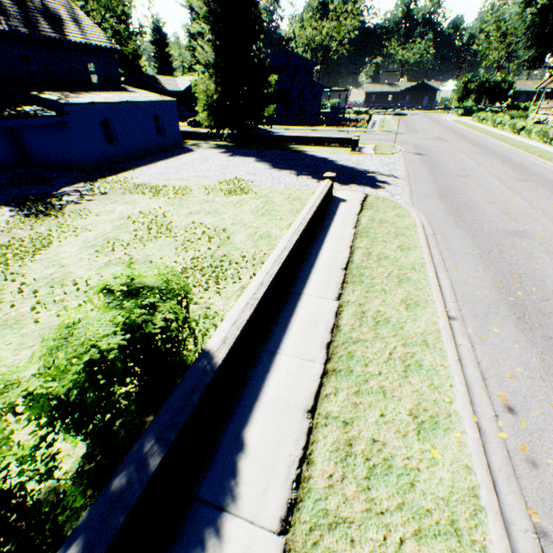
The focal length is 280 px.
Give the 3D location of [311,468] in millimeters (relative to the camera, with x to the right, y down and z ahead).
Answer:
(417, 2290, 3293)

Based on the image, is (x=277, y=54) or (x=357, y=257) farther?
(x=277, y=54)

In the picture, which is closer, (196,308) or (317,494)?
(317,494)

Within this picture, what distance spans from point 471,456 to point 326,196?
917cm

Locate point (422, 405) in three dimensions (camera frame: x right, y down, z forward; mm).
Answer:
(2084, 1849, 3957)

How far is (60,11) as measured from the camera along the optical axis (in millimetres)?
20391

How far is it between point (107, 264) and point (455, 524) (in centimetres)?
840

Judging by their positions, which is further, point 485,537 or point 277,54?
point 277,54

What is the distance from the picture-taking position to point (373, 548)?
2.71 meters

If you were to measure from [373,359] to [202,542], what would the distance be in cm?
329

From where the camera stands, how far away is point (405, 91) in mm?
78250

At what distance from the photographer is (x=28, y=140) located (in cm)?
1709

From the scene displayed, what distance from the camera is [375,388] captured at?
419 centimetres

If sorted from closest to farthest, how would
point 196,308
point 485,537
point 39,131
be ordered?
1. point 485,537
2. point 196,308
3. point 39,131

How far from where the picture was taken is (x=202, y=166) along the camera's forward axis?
17.7 metres

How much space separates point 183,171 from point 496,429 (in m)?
17.5

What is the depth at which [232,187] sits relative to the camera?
45.0 feet

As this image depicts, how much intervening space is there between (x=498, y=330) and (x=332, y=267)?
3.62 meters

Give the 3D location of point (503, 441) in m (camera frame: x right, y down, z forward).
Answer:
(3.00, 2.19, 3.65)

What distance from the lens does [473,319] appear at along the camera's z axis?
564 centimetres

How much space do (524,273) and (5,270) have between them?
44.0 ft

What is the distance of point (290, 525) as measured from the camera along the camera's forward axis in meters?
2.86

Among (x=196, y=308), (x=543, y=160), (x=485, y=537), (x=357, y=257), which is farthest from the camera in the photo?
(x=543, y=160)
